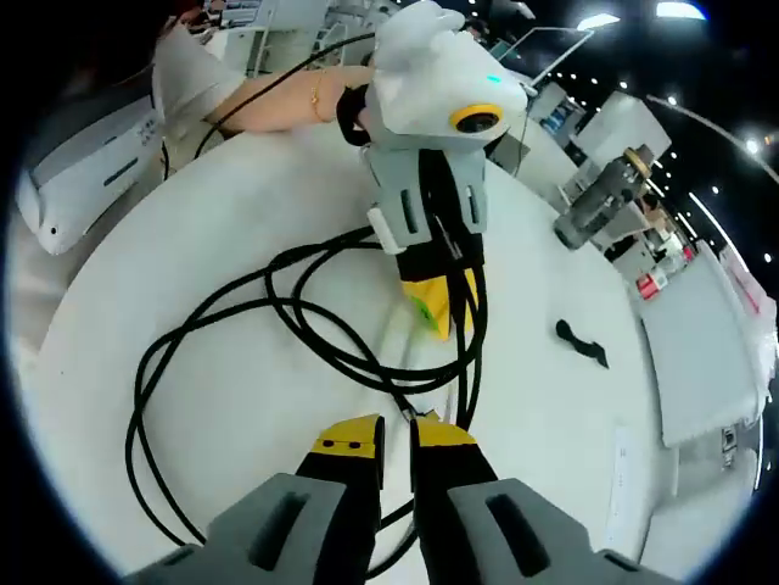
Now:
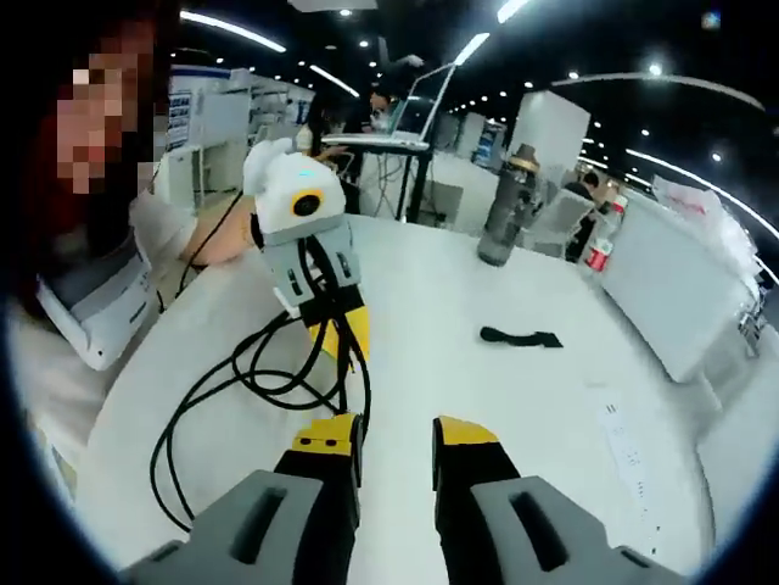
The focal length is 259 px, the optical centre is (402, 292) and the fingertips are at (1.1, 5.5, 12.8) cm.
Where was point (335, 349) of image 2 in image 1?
[443, 313]
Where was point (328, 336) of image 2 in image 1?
[433, 293]
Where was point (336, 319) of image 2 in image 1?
[450, 276]
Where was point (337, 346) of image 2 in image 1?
[447, 312]
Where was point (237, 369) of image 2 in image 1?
[273, 290]
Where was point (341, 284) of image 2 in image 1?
[467, 230]
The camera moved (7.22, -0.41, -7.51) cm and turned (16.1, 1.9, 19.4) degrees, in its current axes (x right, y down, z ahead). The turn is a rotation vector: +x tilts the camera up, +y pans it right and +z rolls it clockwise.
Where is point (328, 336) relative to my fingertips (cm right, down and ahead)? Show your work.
Same point in image 1: (433, 293)
Lens distortion: small
Without the rotation = (433, 293) rotated by (-16.1, -1.9, -19.4) degrees = (436, 357)
Disparity in x = 436 − 328 = 108 px
Pixels from centre = 436 − 402 = 34 px
Depth = (focal length × move right − pixels from centre × move ahead) ÷ disparity = (259 × 7.22 − 34 × (-7.51)) ÷ 108 = (1869.98 − (-255.34)) ÷ 108 = 2125.32 ÷ 108 = 19.7 cm
Right of the camera ≈ -5.9 cm
Down from the camera ≈ 3.5 cm
From the fingertips = (right, down, depth) − fingertips = (-5.9, 3.5, 19.7) − (1.1, 5.5, 12.8) = (-7.0, -2.0, 6.9) cm
Would the fingertips close on that exact spot? no
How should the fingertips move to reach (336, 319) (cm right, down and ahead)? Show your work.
Same point in image 1: (450, 276)
Lens distortion: small
Without the rotation = (450, 276) rotated by (-16.1, -1.9, -19.4) degrees = (446, 334)
Disparity in x = 446 − 336 = 110 px
Pixels from centre = 446 − 402 = 44 px
Depth = (focal length × move right − pixels from centre × move ahead) ÷ disparity = (259 × 7.22 − 44 × (-7.51)) ÷ 110 = (1869.98 − (-330.44)) ÷ 110 = 2200.42 ÷ 110 = 20.0 cm
Right of the camera ≈ -5.3 cm
Down from the camera ≈ 2.2 cm
From the fingertips = (right, down, depth) − fingertips = (-5.3, 2.2, 20.0) − (1.1, 5.5, 12.8) = (-6.4, -3.3, 7.2) cm
Would the fingertips close on that exact spot? no
